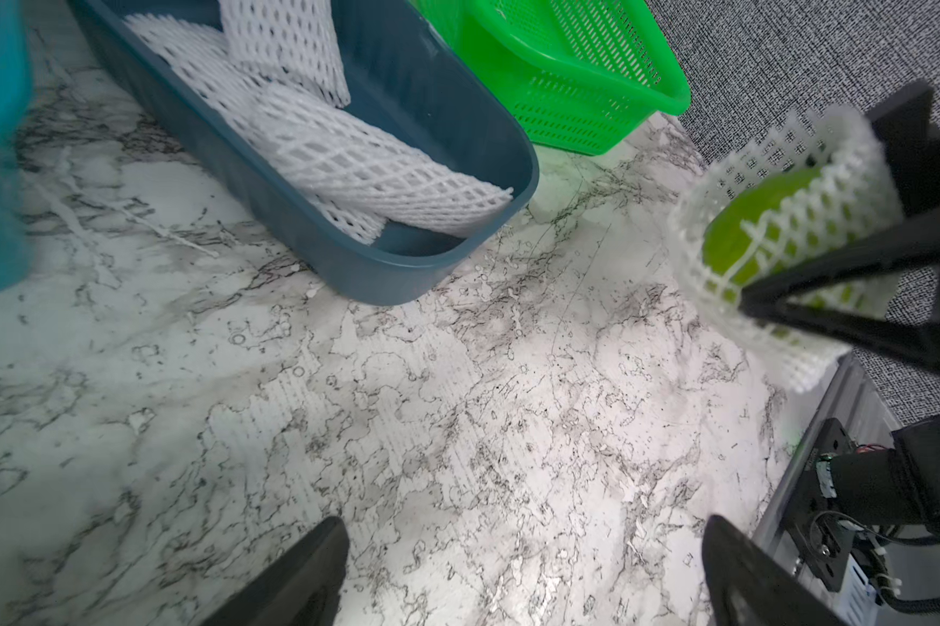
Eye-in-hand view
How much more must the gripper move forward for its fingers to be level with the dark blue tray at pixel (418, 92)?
9.3 in in the pointing direction.
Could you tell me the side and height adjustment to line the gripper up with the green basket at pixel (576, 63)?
1.6 in right and 5.1 in up, then it's aligned.
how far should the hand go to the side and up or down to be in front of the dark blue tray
Shift 2.8 in left and 4.4 in up.
